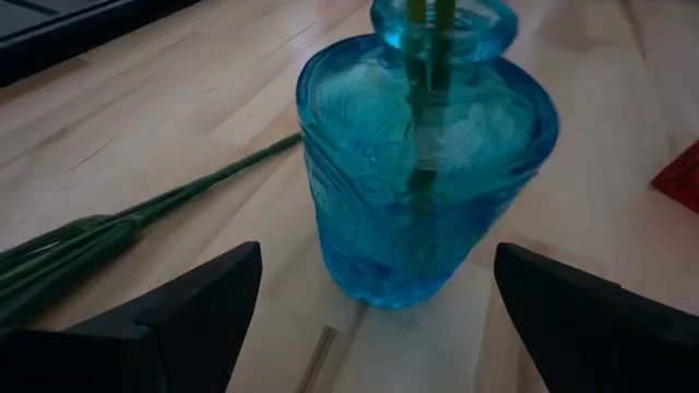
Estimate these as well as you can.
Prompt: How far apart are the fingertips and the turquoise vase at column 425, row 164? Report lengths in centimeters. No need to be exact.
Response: 4 centimeters.

